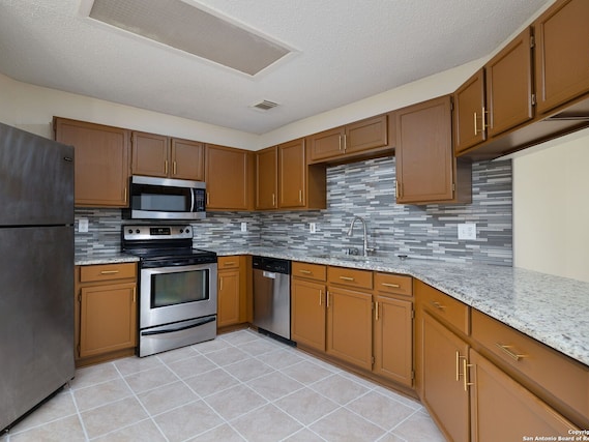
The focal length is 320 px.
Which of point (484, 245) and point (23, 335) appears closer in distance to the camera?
point (23, 335)

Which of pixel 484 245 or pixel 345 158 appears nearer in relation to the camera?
pixel 484 245

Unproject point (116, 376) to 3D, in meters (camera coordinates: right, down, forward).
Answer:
(-1.42, 1.23, 2.47)

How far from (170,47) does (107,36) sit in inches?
15.3

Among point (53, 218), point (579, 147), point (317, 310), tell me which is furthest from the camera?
point (317, 310)

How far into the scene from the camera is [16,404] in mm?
1784

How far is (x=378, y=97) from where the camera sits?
3.05 metres

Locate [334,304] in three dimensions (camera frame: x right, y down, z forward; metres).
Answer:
(0.34, 0.71, 2.72)

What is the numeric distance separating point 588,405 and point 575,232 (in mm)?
1212

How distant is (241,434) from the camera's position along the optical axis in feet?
5.96

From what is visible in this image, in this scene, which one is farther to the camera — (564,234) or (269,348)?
(269,348)

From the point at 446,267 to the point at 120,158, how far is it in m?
2.96

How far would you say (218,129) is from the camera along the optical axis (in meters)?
4.00

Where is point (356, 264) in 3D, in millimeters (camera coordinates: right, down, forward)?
(483, 341, 2522)

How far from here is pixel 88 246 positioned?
3.02 m

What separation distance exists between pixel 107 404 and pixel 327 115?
3226 mm

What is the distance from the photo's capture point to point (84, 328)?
2559 millimetres

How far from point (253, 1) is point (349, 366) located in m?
2.65

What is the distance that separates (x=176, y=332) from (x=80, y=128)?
2.06m

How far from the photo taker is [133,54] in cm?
223

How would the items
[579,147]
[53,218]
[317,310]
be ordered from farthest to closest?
[317,310]
[53,218]
[579,147]

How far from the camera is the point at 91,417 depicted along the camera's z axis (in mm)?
1922

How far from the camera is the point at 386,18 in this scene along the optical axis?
1.91 meters
